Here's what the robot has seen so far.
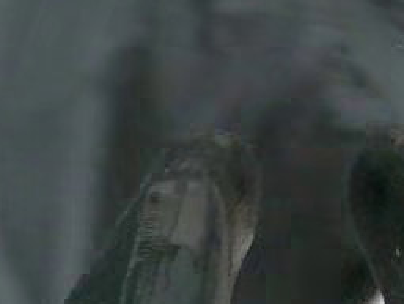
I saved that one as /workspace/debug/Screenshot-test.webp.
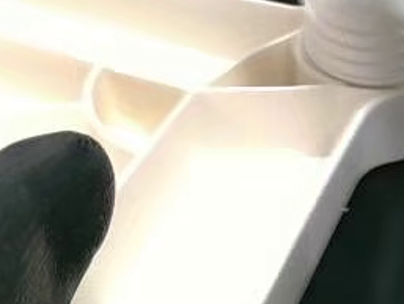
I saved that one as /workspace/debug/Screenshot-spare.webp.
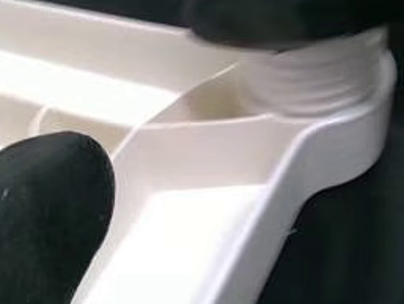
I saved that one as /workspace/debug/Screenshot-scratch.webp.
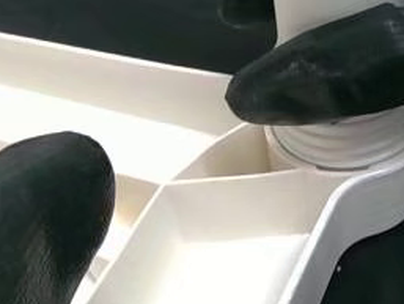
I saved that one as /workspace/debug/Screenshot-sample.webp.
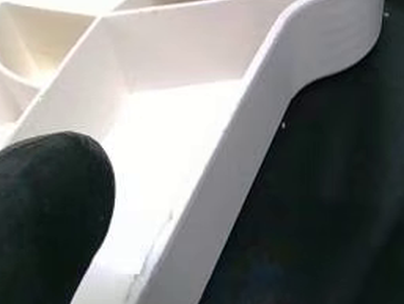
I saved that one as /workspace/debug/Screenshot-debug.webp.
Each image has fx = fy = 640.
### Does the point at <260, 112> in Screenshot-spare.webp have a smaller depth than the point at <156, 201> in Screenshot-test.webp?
no

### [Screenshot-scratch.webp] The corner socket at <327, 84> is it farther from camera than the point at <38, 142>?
yes

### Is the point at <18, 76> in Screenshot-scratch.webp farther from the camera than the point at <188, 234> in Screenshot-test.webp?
yes

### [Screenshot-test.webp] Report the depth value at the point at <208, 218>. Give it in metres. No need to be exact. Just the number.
0.07

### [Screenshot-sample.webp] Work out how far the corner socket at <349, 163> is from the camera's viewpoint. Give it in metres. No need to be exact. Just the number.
0.18

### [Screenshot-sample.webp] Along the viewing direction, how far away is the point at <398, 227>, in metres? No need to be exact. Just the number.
0.20

